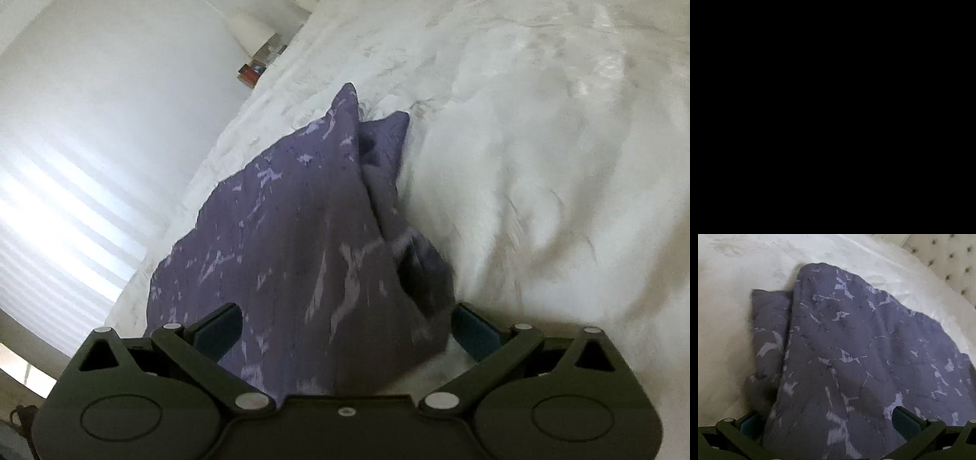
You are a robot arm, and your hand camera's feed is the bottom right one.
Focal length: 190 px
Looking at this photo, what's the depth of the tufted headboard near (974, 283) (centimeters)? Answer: 107.8 centimeters
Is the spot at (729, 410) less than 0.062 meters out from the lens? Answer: no
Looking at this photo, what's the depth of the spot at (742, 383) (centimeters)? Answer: 13.1 centimeters
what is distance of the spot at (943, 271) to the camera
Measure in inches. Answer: 47.1 inches
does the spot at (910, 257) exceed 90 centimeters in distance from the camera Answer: yes
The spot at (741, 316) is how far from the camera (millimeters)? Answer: 179 millimeters
